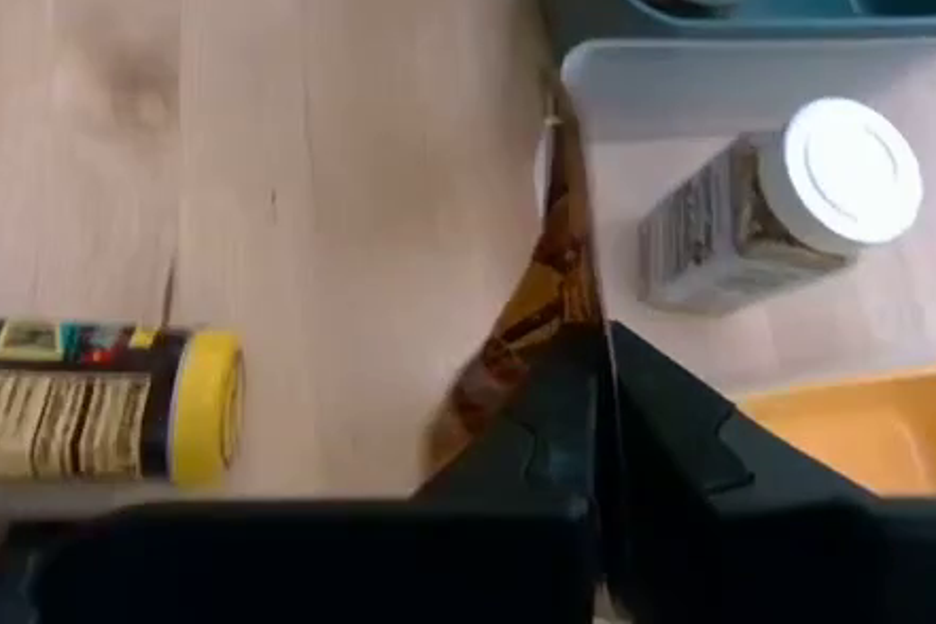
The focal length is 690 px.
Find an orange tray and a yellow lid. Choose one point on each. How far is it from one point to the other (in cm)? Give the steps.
Orange tray: at (934, 431), depth ≈ 28.6 cm
Yellow lid: at (204, 423), depth ≈ 19.6 cm
Offset in the image plane ≈ 26.6 cm
Depth offset = 28.6 − 19.6 = 9.0 cm
Total distance = √(offset in the image plane² + depth offset²) = √(26.6² + 9.0²) = 28.1 cm
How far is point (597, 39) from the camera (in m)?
0.263
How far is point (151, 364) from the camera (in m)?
0.197
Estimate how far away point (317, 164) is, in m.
0.277
